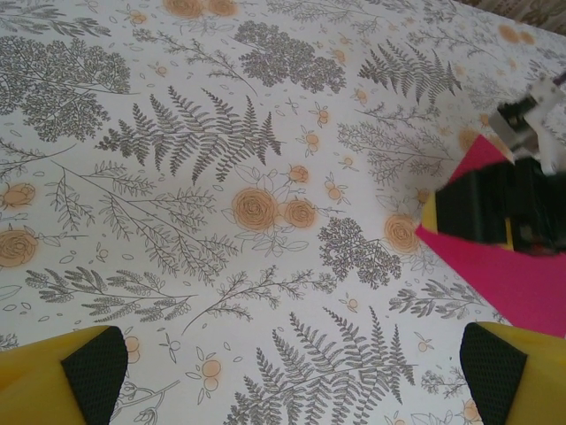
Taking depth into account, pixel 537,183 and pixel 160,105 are 311 millimeters apart.
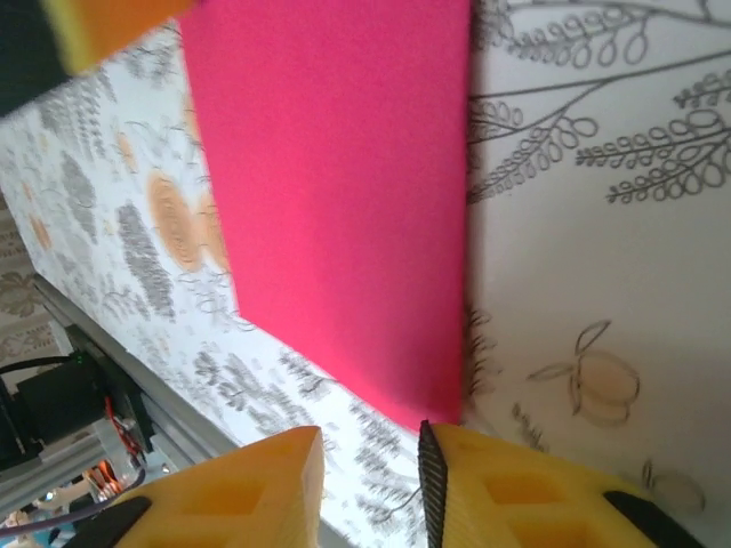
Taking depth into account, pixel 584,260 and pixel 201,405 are 227 millimeters apart.
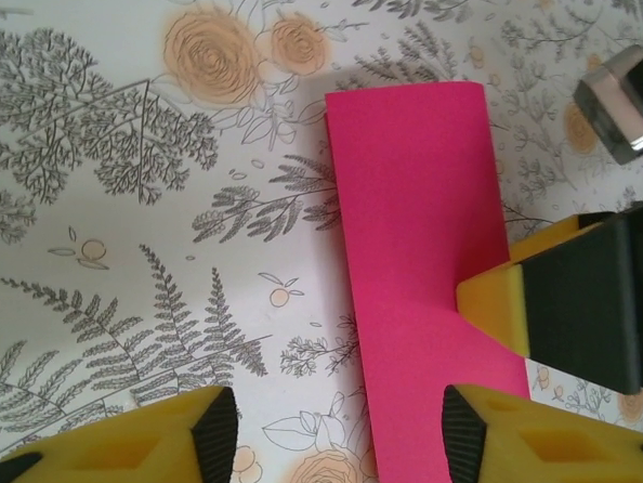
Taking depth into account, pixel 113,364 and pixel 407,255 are 125 millimeters apart.
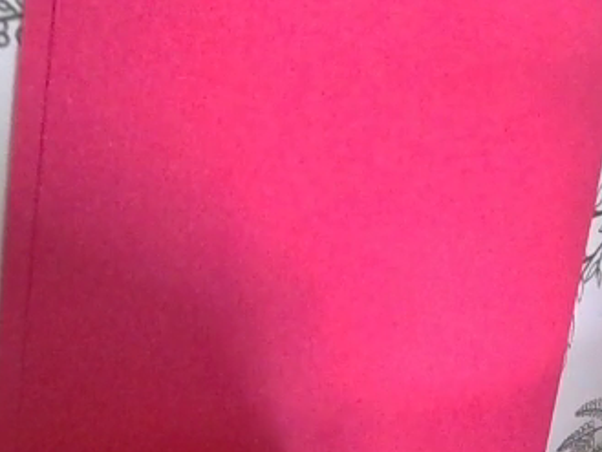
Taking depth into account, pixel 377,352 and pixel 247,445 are 23 millimeters apart.
